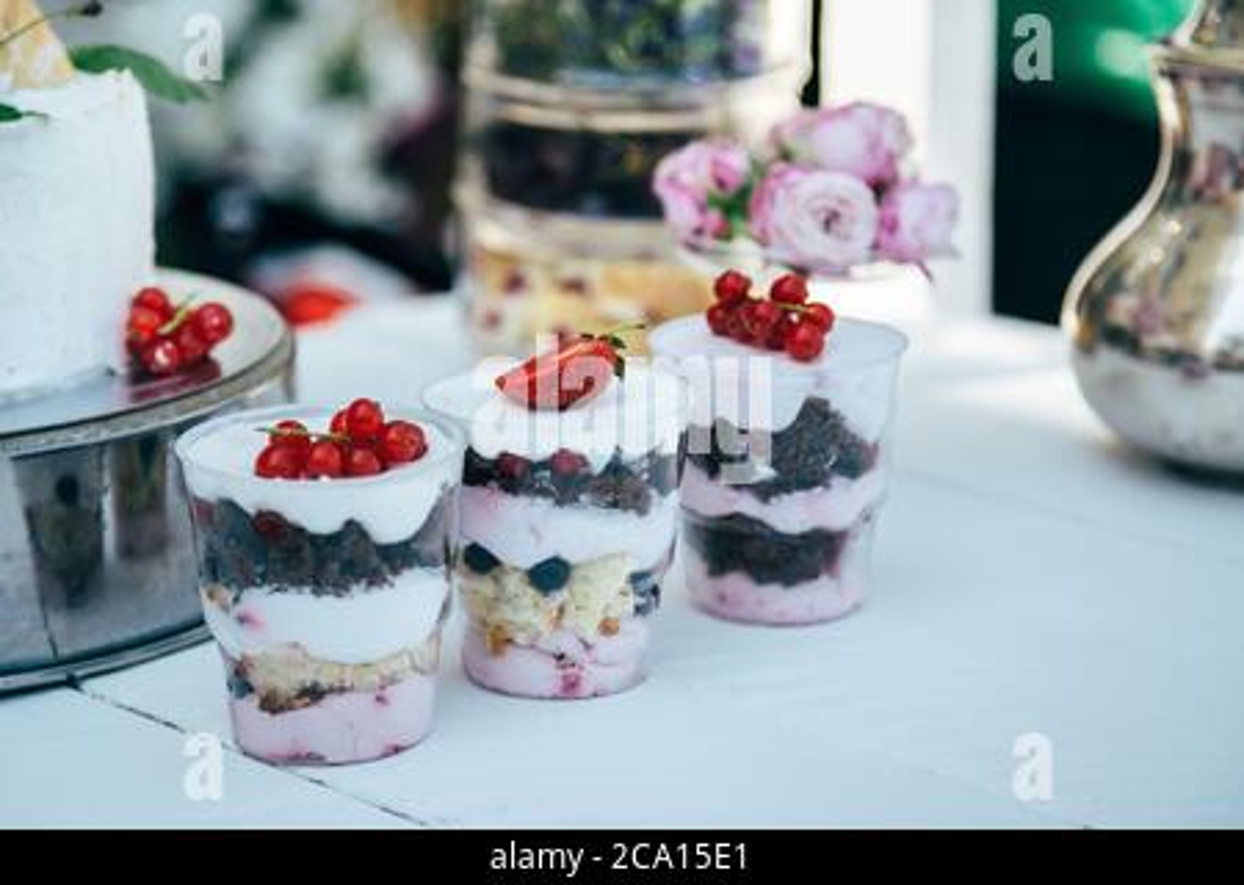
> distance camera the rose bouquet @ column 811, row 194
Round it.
120 cm.
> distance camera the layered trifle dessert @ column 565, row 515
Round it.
106 cm.
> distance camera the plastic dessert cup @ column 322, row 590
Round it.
102 cm.
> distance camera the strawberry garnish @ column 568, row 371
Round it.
106 cm.
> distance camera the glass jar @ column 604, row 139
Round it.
142 cm.
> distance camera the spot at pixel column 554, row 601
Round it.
108 cm.
